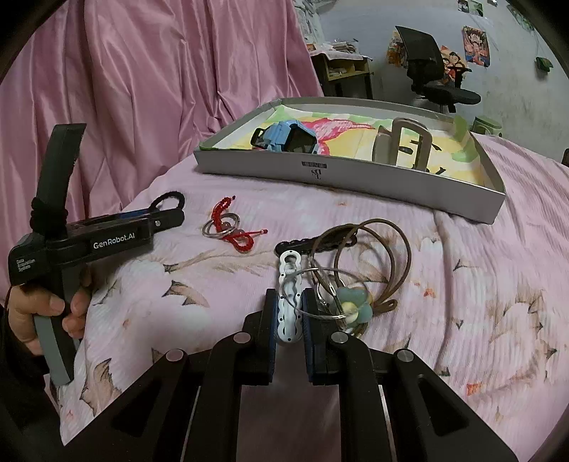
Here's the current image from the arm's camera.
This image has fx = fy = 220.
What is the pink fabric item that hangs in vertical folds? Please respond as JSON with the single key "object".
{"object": "curtain"}
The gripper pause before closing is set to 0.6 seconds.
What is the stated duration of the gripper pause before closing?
The stated pause is 0.6 seconds.
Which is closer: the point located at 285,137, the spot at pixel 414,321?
the spot at pixel 414,321
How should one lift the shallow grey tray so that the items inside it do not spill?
It should be held by its opposite sides and kept level while it is lifted.
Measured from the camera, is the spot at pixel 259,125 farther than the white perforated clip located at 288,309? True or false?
true
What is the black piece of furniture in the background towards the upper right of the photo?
It is an office chair.
